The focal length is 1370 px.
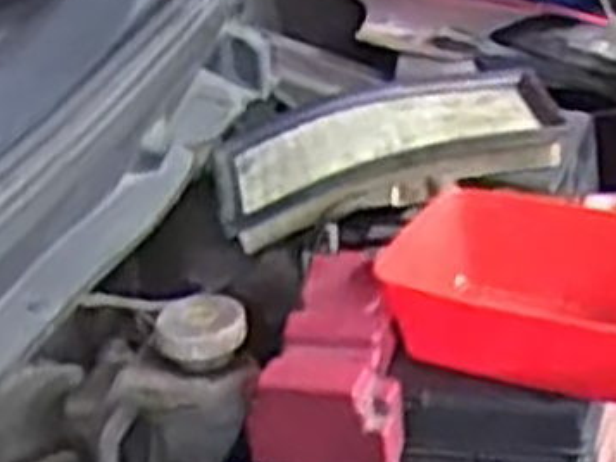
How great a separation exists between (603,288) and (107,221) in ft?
0.939

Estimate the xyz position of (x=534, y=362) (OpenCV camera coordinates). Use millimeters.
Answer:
(112, 66, 681)

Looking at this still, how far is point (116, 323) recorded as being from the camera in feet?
3.317

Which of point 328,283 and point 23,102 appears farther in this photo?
point 23,102

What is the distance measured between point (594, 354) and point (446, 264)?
0.155 meters

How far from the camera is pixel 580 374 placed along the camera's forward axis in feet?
2.221

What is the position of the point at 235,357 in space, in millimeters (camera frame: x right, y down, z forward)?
(-45, 79, 869)

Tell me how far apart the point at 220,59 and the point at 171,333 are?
321mm

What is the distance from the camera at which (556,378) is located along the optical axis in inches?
27.10

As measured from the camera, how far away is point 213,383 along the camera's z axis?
0.869 m

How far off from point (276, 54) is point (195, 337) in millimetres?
356

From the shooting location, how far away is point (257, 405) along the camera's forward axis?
70.1cm

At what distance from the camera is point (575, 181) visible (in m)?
0.977

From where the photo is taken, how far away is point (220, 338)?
84.2cm

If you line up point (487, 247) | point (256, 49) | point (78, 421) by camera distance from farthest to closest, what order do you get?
1. point (256, 49)
2. point (78, 421)
3. point (487, 247)

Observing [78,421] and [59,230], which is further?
[78,421]

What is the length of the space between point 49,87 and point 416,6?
0.341 metres

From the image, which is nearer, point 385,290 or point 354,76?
point 385,290

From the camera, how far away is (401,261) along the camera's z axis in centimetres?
73.1

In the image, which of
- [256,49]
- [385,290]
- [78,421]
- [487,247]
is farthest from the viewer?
[256,49]

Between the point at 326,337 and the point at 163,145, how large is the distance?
0.278 metres

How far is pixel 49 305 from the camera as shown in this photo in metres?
0.739

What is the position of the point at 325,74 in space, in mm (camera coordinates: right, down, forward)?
(14, -130, 1135)
